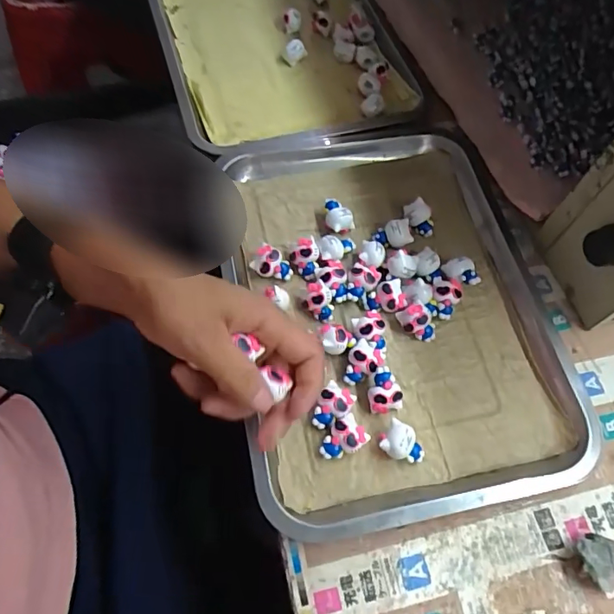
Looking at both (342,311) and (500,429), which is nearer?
(500,429)

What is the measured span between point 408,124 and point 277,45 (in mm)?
205

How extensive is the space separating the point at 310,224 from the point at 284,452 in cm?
21.0

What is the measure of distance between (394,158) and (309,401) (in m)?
0.298

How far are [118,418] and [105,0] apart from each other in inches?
33.14

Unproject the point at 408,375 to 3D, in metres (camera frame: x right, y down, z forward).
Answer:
(0.082, 0.055, 0.400)

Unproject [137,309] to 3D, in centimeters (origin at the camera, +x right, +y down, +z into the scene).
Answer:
(-10.6, 0.1, 30.8)

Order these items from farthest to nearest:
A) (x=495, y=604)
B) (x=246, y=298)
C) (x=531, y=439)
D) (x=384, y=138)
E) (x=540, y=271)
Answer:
(x=384, y=138) → (x=540, y=271) → (x=531, y=439) → (x=495, y=604) → (x=246, y=298)

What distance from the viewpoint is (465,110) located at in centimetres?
55.7

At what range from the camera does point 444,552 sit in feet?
1.137

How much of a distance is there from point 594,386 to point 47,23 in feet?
3.817

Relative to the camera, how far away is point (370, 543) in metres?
0.347

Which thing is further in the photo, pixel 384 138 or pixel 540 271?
pixel 384 138

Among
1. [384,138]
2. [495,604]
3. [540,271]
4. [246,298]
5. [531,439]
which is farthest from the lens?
[384,138]

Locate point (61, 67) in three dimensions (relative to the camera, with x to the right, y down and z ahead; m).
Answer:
(-0.524, -0.511, 1.060)

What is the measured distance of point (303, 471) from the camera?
0.367m

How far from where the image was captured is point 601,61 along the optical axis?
541mm

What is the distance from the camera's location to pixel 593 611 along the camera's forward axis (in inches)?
13.24

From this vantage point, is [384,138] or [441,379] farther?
[384,138]

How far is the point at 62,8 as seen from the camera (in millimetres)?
997

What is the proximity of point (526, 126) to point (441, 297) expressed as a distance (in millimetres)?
236

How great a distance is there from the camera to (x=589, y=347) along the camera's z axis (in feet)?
1.399

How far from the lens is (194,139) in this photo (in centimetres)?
48.4
